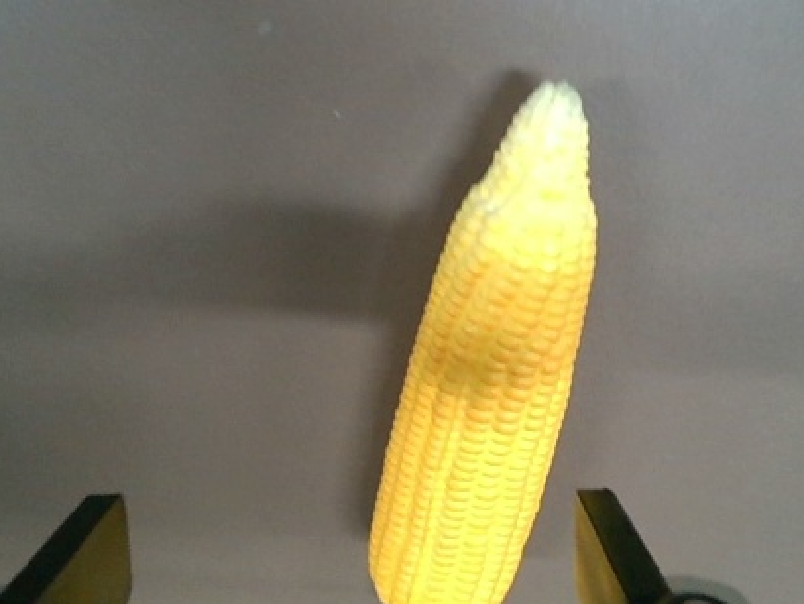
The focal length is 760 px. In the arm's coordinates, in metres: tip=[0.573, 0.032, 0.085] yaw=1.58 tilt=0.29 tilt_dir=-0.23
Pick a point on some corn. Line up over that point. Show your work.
Corn: at (490, 398)
Going straight down, the gripper lands at: (385, 307)
Error right in the image: about 0.031 m
Error up in the image: about -0.003 m
Image right, in the arm's axes = (cos(yaw), sin(yaw)) = (cos(1.58), sin(1.58)) = (-0.009, 1.000)
Image up, in the arm's axes = (-sin(yaw), cos(yaw)) = (-1.000, -0.009)
Move = error right * image right + error up * image up = 0.031 * (-0.009, 1.000) + (-0.003) * (-1.000, -0.009) = (0.003, 0.031) m
Target = tip + move = (0.573, 0.032) + (0.003, 0.031) = (0.576, 0.063) m
Length of the move = sqrt(0.003^2 + 0.031^2) = 0.031 m
Lined up before moving (within 0.02 m)? 0.031 >= 0.02, so no
